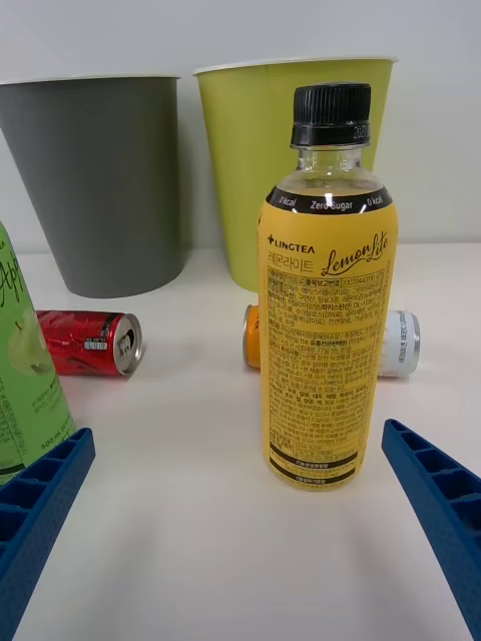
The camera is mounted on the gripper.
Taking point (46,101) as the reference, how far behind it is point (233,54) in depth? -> 117 mm
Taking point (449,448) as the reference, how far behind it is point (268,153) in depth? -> 112 mm
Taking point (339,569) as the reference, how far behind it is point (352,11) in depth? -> 244 mm
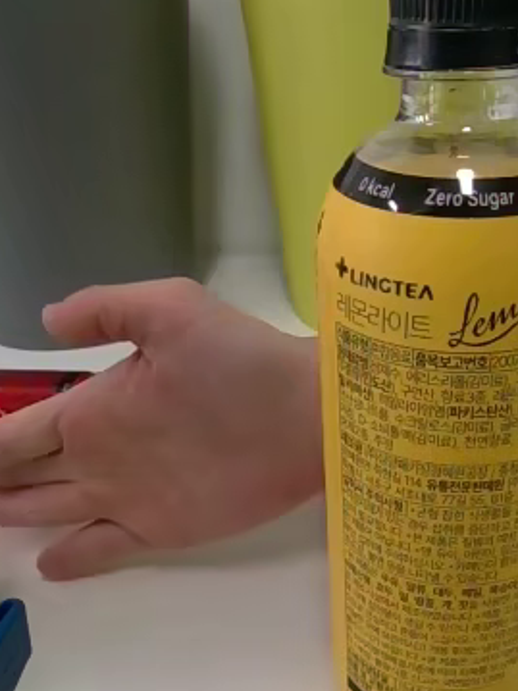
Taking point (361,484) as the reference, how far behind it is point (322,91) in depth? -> 225 mm
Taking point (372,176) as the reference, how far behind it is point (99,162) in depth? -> 292 mm
